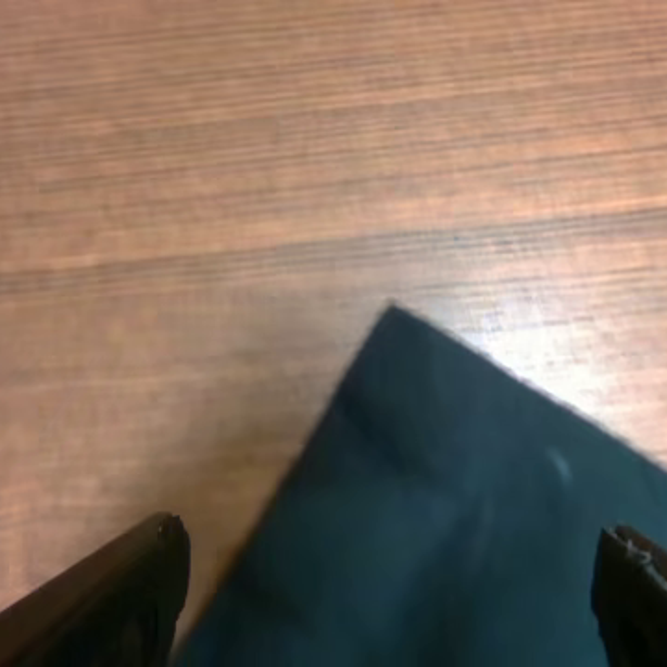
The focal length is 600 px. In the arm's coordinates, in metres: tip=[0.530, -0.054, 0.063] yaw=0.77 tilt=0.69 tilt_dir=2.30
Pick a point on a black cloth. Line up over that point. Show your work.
Black cloth: pixel (417, 558)
Going straight down, the gripper lands at: (384, 519)
Offset right in the picture ≈ 0.009 m
Offset up in the picture ≈ -0.010 m
Picture right, in the arm's axes = (cos(yaw), sin(yaw)) = (cos(0.77), sin(0.77)) = (0.718, 0.696)
Picture up, in the arm's axes = (-sin(yaw), cos(yaw)) = (-0.696, 0.718)
Move = offset right × picture right + offset up × picture up = 0.009 × (0.718, 0.696) + (-0.010) × (-0.696, 0.718) = (0.013, -0.001) m
Target = tip + move = (0.530, -0.054) + (0.013, -0.001) = (0.543, -0.055) m
Length of the move = √(0.013² + (-0.001)²) = 0.013 m
Lined up already (within 0.02 m)? 0.013 < 0.02, so yes
